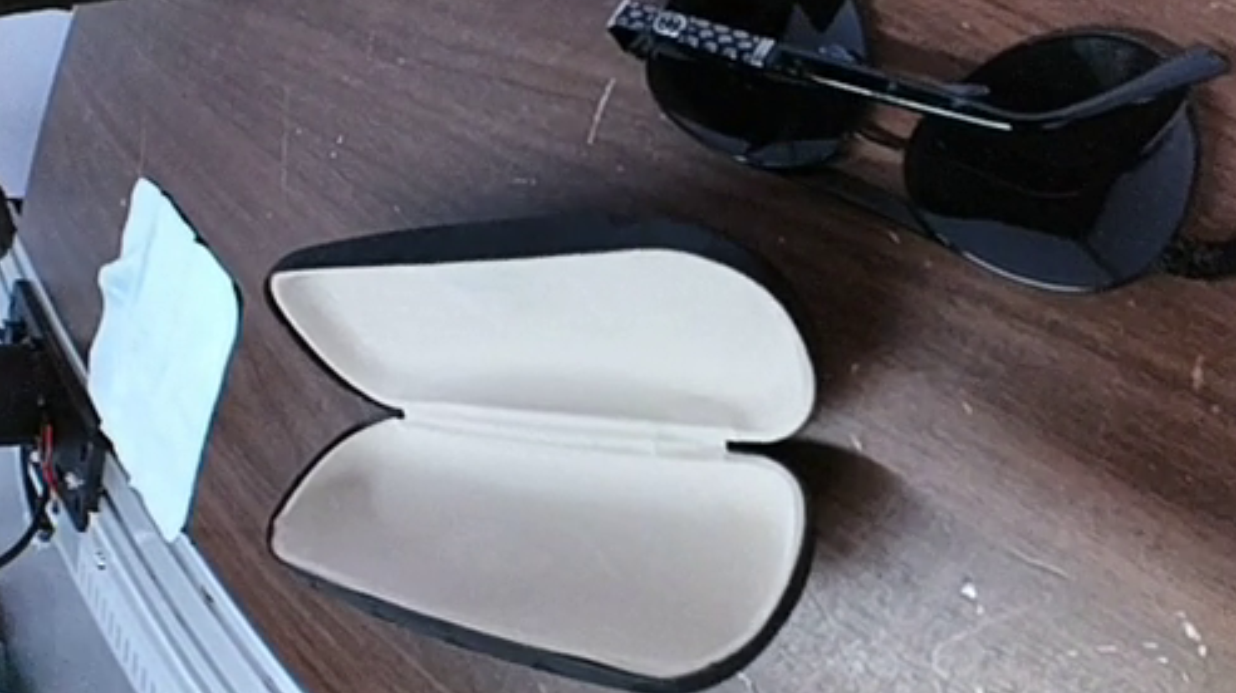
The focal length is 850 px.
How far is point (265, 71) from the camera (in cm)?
29.9
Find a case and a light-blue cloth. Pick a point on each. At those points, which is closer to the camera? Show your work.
Case: pixel (561, 505), depth ≈ 19.9 cm
Light-blue cloth: pixel (172, 305), depth ≈ 32.7 cm
Depths: 19.9 < 32.7
Closer to the camera: case
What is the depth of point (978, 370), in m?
0.17
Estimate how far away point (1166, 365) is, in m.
0.16
